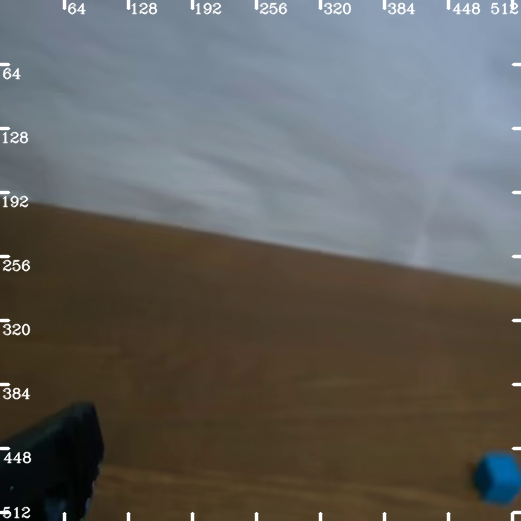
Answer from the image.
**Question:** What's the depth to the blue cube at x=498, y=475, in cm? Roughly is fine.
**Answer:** 38cm

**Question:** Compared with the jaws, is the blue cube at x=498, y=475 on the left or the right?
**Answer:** right

